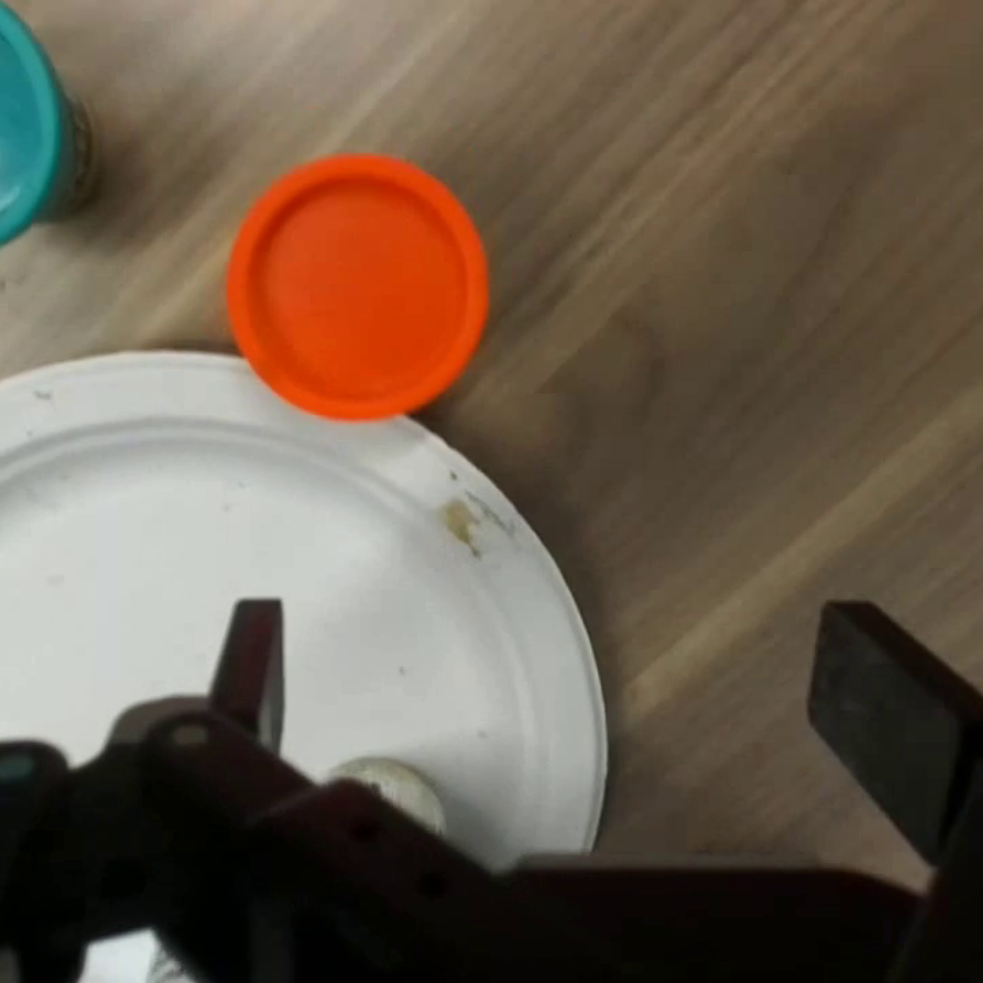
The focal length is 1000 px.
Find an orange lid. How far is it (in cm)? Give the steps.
Pixel: (361, 286)
Edge pixels: (358, 154), (358, 419)
Size in the image = 419 − 154 = 265 px
Actual size ≈ 5.0 cm
Distance = focal length × actual size ÷ size in the image = 1000 × 5.0 ÷ 265 = 18.9 cm
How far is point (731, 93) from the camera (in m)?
0.235
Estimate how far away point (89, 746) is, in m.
0.279
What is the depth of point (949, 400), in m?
0.253
